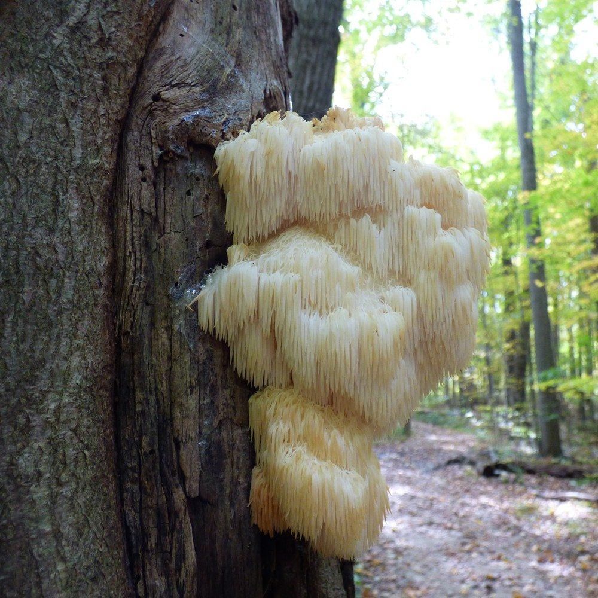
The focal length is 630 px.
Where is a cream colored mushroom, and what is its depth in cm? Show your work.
Pixel: (340, 309)
Edges: (322, 553), (351, 115)
Apparent size = √((351 − 322)² + (553 − 115)²) = 439 px
Real size ≈ 37.0 cm
Depth = focal length × real size / apparent size = 630 × 37.0 / 439 = 53.1 cm
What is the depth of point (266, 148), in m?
0.534
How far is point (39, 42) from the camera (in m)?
0.517
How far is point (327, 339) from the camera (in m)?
0.520
